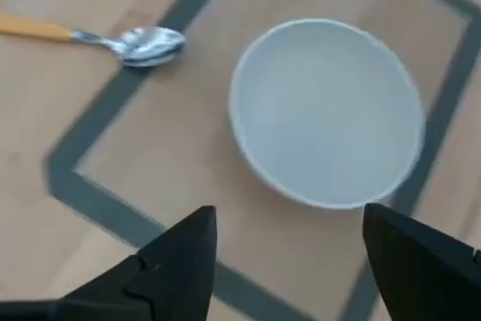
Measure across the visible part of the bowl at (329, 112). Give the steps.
True size ~ 15.0 cm
Opposite edges: (229, 113), (423, 113)
Size in pixels = 423 - 229 = 194 px
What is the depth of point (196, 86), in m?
0.34
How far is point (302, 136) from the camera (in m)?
0.34
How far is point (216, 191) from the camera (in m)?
0.32
